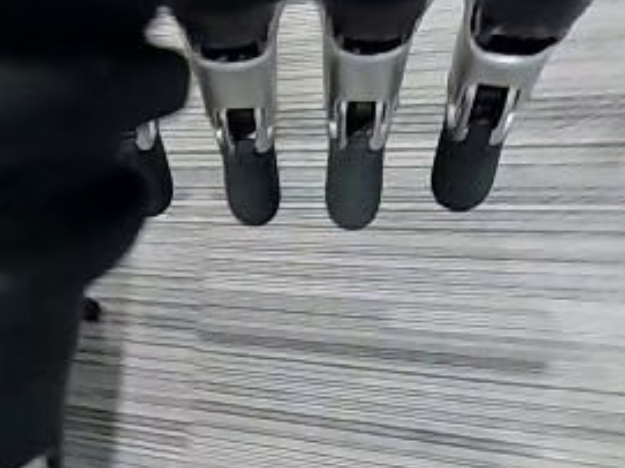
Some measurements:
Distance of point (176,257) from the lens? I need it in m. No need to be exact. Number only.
0.76
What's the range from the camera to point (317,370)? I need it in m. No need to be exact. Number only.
0.67
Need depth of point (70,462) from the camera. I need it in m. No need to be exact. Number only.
0.77
